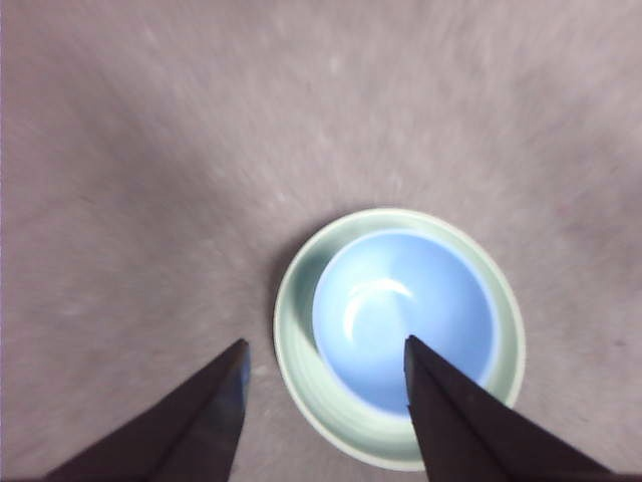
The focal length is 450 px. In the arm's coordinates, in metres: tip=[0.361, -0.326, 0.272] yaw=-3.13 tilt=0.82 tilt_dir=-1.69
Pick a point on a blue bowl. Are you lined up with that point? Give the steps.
Blue bowl: pixel (395, 285)
Going straight down, the gripper lands at: (286, 425)
Offset right in the image ≈ 0.090 m
Offset up in the image ≈ 0.112 m
Image right, in the arm's axes = (cos(yaw), sin(yaw)) = (cos(-3.13), sin(-3.13)) = (-1.000, -0.012)
Image up, in the arm's axes = (-sin(yaw), cos(yaw)) = (0.012, -1.000)
Move = offset right × image right + offset up × image up = 0.090 × (-1.000, -0.012) + 0.112 × (0.012, -1.000) = (-0.089, -0.113) m
New position = tip + move = (0.361, -0.326) + (-0.089, -0.113) = (0.272, -0.439) m
Length of the move = √((-0.089)² + (-0.113)²) = 0.144 m
Lined up (within 0.02 m)? 0.144 ≥ 0.02, so no
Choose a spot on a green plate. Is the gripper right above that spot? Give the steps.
Green plate: pixel (379, 439)
Going straight down, the gripper lands at: (286, 425)
Offset right in the image ≈ 0.069 m
Offset up in the image ≈ -0.010 m
Image right, in the arm's axes = (cos(yaw), sin(yaw)) = (cos(-3.13), sin(-3.13)) = (-1.000, -0.012)
Image up, in the arm's axes = (-sin(yaw), cos(yaw)) = (0.012, -1.000)
Move = offset right × image right + offset up × image up = 0.069 × (-1.000, -0.012) + (-0.010) × (0.012, -1.000) = (-0.069, 0.009) m
New position = tip + move = (0.361, -0.326) + (-0.069, 0.009) = (0.292, -0.317) m
Length of the move = √((-0.069)² + 0.009²) = 0.070 m
Lined up (within 0.02 m)? 0.070 ≥ 0.02, so no
